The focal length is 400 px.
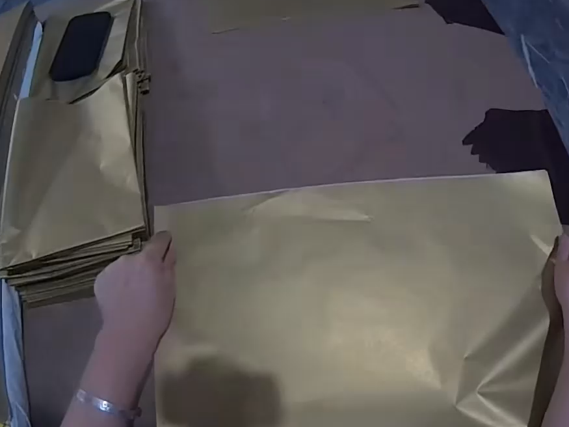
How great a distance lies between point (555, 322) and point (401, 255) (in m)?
0.199

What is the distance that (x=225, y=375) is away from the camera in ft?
1.174

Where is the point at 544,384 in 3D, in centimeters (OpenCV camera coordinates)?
(28.2, 16.9, 33.3)

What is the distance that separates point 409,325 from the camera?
387 millimetres

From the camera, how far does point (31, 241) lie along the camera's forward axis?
36.5cm

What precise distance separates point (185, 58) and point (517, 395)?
616mm

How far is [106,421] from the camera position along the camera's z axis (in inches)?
11.30

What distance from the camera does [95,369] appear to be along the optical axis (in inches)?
12.41

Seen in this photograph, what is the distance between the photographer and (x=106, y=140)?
1.480ft

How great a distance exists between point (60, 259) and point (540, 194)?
1.902ft

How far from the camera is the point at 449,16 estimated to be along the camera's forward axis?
595mm

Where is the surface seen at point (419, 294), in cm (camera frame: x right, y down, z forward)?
(14.5, 8.2, 40.3)

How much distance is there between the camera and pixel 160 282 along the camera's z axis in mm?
364

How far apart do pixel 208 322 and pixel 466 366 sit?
274 millimetres

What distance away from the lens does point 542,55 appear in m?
1.290

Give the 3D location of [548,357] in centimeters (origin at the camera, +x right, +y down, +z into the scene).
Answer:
(29.0, 14.3, 34.4)
